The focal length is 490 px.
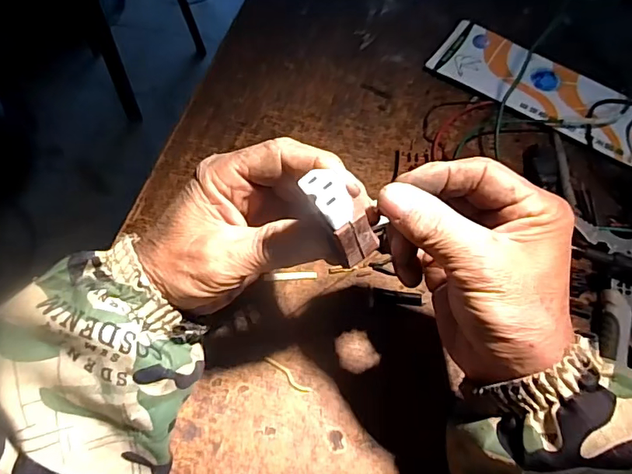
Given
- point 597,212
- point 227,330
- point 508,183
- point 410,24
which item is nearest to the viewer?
point 508,183

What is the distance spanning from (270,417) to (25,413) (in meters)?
0.147

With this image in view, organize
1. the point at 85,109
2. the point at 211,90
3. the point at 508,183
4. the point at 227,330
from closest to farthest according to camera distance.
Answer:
the point at 508,183 < the point at 227,330 < the point at 211,90 < the point at 85,109

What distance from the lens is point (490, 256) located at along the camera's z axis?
0.746 feet

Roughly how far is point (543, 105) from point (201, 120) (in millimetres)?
320

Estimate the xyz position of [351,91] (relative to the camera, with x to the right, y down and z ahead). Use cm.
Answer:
(3.4, -14.0, 47.5)

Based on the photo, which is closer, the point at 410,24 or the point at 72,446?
the point at 72,446

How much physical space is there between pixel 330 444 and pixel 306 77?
1.102 feet

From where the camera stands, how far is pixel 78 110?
162.2 centimetres

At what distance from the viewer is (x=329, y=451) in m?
0.321

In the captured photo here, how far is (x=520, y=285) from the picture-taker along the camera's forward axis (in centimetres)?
22.7

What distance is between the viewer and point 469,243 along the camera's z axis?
0.757ft

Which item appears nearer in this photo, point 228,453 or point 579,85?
point 228,453

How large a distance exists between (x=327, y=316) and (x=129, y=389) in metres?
0.159

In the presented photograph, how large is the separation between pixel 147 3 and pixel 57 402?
172.0cm

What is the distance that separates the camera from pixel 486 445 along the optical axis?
0.238 metres

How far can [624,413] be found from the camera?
20.7 centimetres

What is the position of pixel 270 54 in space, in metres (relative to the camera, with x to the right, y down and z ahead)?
(-0.045, -0.182, 0.496)

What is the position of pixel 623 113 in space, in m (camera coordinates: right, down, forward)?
(0.292, -0.116, 0.464)

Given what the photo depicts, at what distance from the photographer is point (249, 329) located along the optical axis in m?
0.361

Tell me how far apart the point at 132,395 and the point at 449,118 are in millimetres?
362

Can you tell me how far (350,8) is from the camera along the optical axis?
531 mm

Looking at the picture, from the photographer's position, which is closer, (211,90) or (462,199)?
(462,199)
